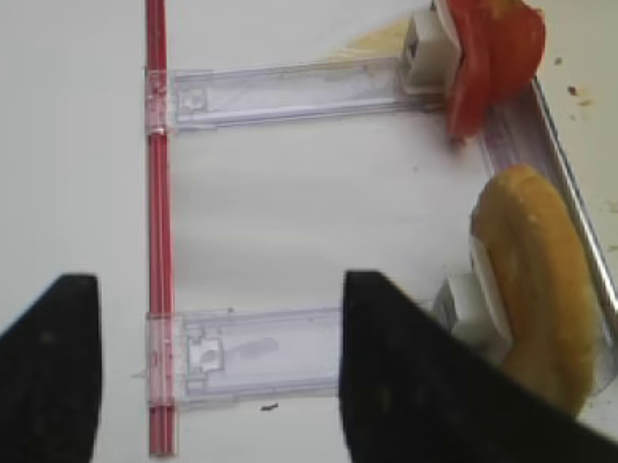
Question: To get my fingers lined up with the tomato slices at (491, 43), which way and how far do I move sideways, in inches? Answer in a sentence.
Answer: The arm's lateral step to align the jaws with the tomato slices at (491, 43) is 5.0 inches to the right.

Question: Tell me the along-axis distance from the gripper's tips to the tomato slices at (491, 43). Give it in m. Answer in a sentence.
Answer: In the pointing direction, the distance still to close between the jaws and the tomato slices at (491, 43) is 0.245 metres.

